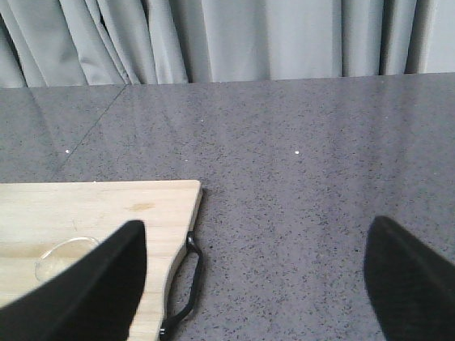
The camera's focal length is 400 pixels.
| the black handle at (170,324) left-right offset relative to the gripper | 2.9 inches left |
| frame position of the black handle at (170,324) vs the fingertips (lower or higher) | lower |
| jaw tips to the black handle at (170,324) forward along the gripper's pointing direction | 6.2 inches |
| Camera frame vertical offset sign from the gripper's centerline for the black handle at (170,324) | down |
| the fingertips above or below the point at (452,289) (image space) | above |
